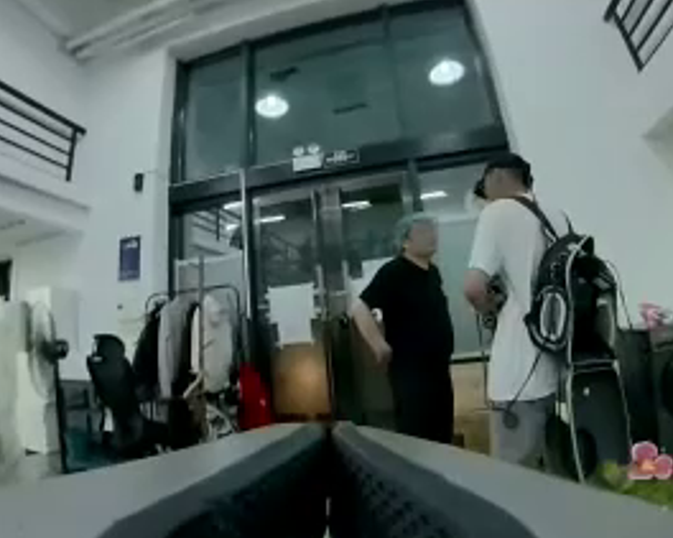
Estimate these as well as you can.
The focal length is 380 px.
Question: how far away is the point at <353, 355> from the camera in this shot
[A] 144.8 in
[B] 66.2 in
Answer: A

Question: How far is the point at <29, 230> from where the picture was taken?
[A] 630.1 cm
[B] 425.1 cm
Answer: B

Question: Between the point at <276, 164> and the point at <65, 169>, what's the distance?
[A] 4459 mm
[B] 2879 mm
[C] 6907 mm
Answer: B

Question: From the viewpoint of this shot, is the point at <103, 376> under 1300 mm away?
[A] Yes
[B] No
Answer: B

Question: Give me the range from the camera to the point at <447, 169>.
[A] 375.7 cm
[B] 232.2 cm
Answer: A

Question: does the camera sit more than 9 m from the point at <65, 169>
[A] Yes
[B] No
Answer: B

